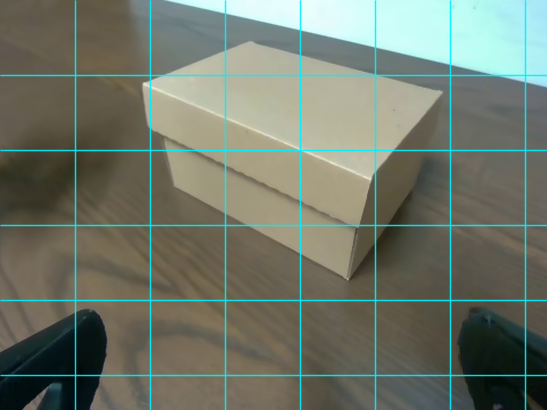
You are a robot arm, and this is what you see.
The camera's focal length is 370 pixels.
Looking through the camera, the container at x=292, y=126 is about 243 millimetres away.
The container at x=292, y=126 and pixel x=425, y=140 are 121 millimetres apart.
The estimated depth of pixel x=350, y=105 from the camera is 267 millimetres.
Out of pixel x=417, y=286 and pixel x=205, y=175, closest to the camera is pixel x=417, y=286.
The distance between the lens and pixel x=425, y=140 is 294 millimetres.
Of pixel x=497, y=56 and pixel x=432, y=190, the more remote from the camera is pixel x=497, y=56.
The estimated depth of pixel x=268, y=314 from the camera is 259 millimetres.
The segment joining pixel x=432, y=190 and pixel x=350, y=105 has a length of 140 millimetres.
